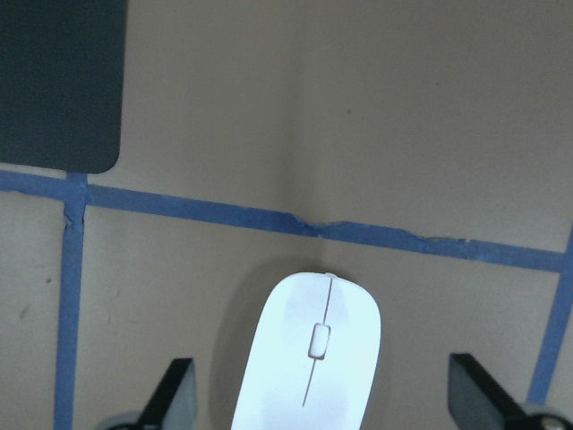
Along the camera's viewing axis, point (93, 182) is 20 cm out.
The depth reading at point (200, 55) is 19 cm.
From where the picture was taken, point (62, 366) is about 21 cm away.
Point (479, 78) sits 19 cm from the camera.
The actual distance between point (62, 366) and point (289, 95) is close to 18 cm.
